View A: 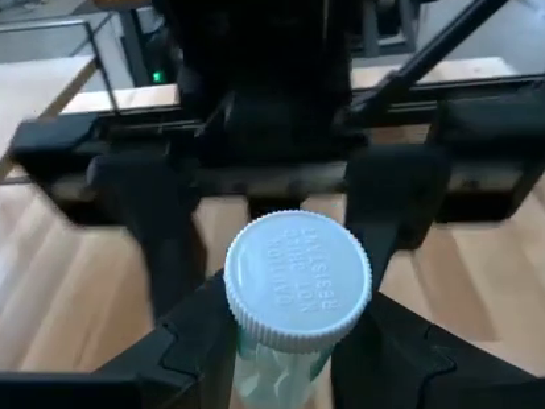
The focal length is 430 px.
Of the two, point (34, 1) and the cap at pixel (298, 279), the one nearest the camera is the cap at pixel (298, 279).
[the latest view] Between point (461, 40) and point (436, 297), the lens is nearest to point (436, 297).
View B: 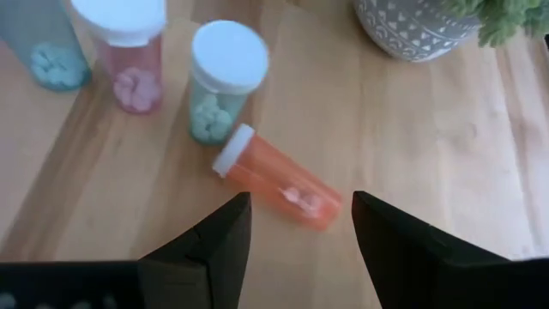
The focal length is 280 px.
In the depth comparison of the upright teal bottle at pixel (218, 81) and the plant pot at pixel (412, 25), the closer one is the upright teal bottle.
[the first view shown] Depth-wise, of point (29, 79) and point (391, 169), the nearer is point (391, 169).
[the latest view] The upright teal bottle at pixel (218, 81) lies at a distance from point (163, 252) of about 2.1 in.
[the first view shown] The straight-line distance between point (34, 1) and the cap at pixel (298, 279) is 204.9 in.
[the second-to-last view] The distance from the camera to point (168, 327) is 2.8 in.
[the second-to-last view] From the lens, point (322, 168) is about 5.8 in away.
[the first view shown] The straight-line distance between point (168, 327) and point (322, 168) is 3.5 in.
